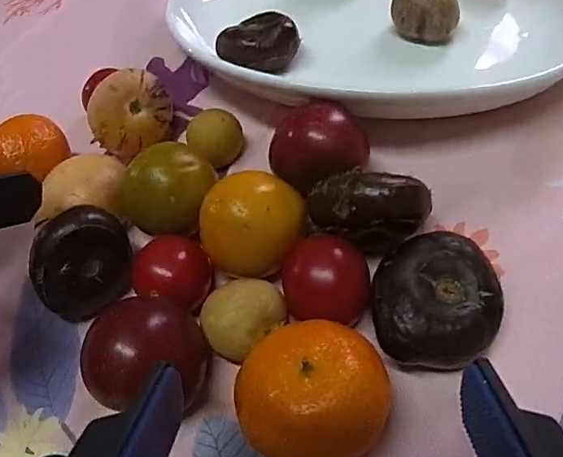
How far away from the viewer does the spot at (519, 339) sit?

Approx. 15.6 centimeters

Am I right that the spot at (403, 122) is closer to the camera than the spot at (298, 124), or not? Return a boolean.

False

closest to cam between the spot at (507, 171) and the spot at (313, 215)?

The spot at (313, 215)

Tell me the distance from the viewpoint to the spot at (374, 156).

Approx. 21.4 centimeters

Find the depth of the spot at (302, 171).

Approx. 18.7 centimeters

